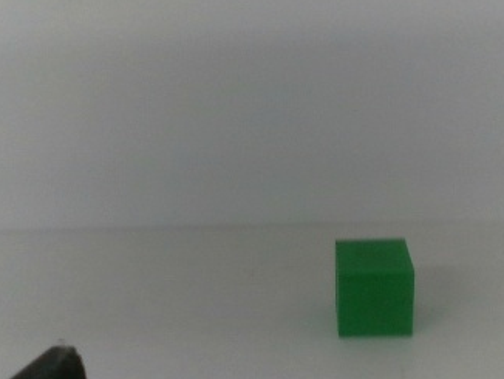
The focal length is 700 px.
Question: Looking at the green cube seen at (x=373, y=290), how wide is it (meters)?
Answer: 0.051 m.

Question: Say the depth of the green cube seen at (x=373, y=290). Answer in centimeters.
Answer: 46.2 cm.

